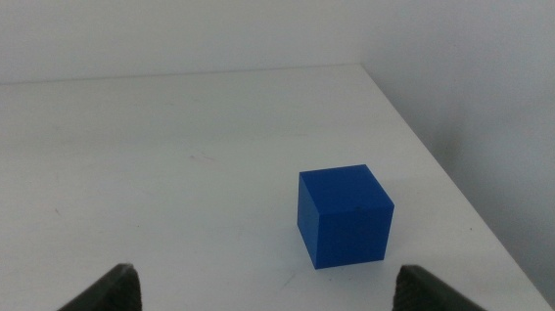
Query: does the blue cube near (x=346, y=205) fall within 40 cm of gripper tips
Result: yes
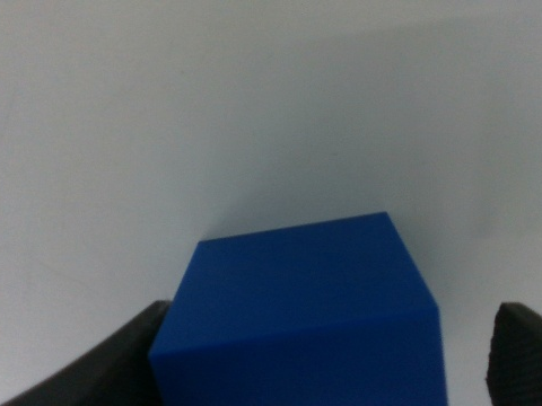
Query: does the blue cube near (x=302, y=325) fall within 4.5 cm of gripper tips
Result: yes
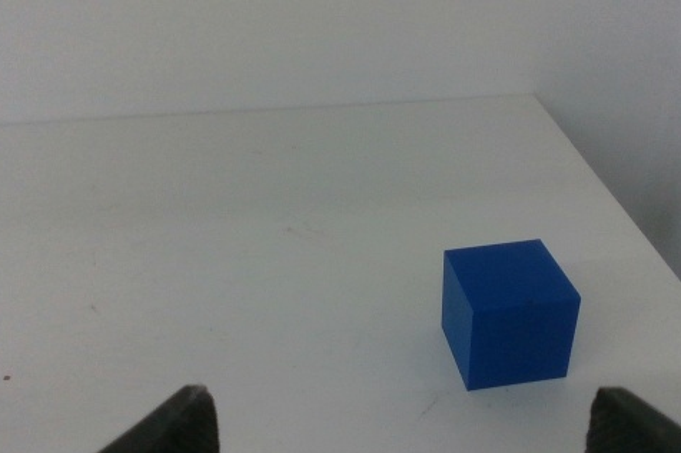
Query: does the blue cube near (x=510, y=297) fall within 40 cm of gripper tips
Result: yes
